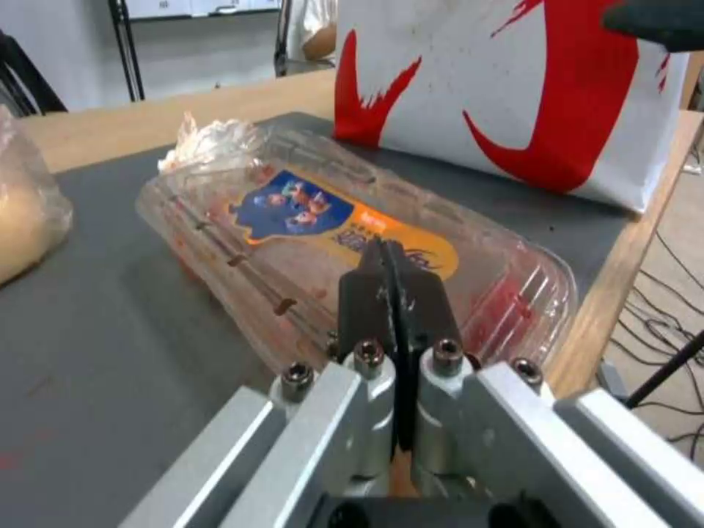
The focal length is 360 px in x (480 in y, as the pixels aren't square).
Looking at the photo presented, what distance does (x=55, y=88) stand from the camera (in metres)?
2.140

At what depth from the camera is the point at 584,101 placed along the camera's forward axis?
0.232 metres

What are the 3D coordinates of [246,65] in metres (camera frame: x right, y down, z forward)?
(-0.874, -1.265, 2.993)

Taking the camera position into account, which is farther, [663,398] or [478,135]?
[663,398]

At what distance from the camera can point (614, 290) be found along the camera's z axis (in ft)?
0.646

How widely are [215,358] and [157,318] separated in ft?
0.138

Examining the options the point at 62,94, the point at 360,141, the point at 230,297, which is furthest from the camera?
the point at 62,94

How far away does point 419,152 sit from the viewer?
330mm

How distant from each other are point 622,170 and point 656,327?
1529 mm

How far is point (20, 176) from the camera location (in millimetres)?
203

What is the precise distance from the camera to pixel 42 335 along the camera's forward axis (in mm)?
165

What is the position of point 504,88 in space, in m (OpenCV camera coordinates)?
(0.108, -0.094, 0.250)

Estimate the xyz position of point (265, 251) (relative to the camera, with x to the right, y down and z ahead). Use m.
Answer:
(-0.041, -0.005, 0.172)

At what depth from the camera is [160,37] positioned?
2.449 meters

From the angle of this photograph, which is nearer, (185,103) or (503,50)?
(503,50)

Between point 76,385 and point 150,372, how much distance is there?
28mm

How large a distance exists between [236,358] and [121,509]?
57mm

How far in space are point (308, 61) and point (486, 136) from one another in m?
1.853

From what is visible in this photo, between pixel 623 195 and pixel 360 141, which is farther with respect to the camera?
pixel 360 141

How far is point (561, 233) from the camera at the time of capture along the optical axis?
237 mm

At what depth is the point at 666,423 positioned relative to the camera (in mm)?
1081

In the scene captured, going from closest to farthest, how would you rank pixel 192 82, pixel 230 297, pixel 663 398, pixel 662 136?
pixel 230 297 < pixel 662 136 < pixel 663 398 < pixel 192 82

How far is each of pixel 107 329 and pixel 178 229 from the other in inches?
1.95
